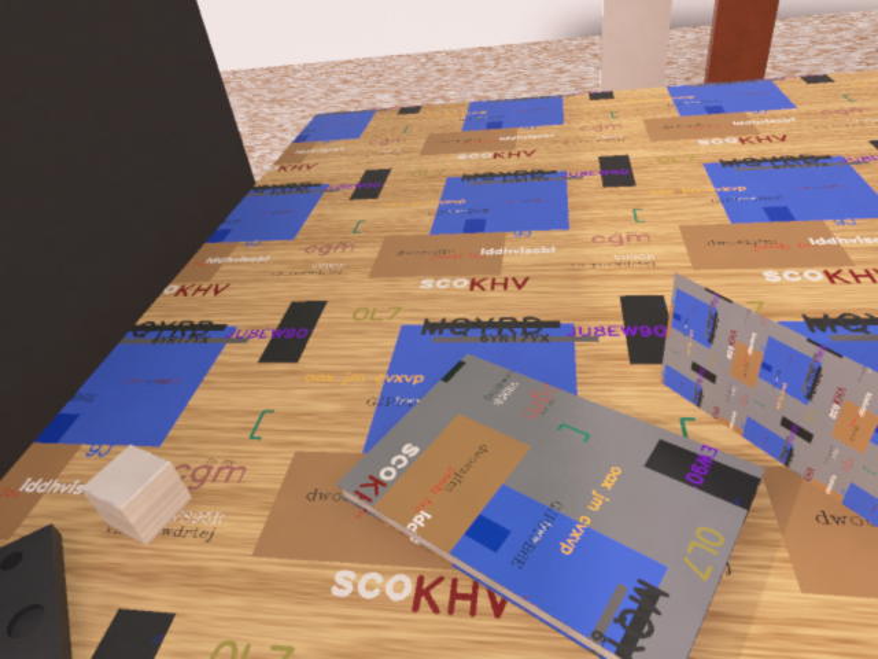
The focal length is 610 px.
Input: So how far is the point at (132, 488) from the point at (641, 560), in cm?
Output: 27.9cm
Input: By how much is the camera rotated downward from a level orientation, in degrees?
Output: 37°
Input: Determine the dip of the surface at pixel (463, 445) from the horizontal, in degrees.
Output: 0°
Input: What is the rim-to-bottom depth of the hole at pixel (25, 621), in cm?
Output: 0.4cm
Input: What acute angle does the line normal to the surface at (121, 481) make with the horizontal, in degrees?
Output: 90°
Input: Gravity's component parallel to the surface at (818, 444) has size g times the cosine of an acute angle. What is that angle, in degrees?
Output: 0°
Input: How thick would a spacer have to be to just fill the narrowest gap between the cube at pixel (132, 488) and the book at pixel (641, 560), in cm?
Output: 9.5cm
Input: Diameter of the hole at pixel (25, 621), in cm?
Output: 1.8cm
